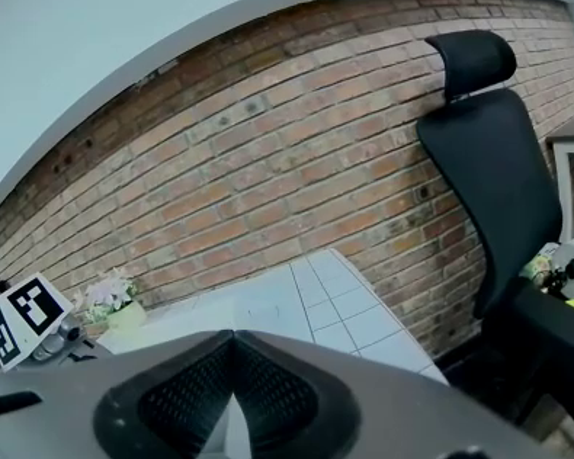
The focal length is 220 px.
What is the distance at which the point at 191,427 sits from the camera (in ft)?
0.20

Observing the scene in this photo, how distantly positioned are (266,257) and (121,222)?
49.2cm

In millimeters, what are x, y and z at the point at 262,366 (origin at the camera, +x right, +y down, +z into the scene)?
(-7, 53, 77)

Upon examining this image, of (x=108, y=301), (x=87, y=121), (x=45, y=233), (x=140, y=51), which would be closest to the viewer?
(x=140, y=51)

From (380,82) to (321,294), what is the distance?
1.991 feet

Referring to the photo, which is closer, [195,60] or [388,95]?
[195,60]

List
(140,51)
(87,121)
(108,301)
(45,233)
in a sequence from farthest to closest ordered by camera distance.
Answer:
(45,233), (87,121), (108,301), (140,51)

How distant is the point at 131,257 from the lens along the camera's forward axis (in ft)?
1.99

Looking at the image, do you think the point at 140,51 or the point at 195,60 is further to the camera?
the point at 195,60

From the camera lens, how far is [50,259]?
22.71 inches

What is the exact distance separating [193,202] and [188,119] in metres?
0.25

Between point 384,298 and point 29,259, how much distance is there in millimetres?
1484

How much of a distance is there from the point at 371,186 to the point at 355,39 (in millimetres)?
442

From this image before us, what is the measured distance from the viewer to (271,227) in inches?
24.72

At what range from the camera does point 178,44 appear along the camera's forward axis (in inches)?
16.43

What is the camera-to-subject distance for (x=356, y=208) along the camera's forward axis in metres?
0.64

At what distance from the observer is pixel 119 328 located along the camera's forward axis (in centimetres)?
49.8

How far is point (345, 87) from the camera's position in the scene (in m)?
0.57

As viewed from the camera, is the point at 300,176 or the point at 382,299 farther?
the point at 382,299

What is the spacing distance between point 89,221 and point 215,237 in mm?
480

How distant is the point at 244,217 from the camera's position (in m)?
0.61

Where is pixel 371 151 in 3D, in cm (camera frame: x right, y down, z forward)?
(24.5, -21.6, 61.2)

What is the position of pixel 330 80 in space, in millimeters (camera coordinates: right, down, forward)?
(140, -414, 563)
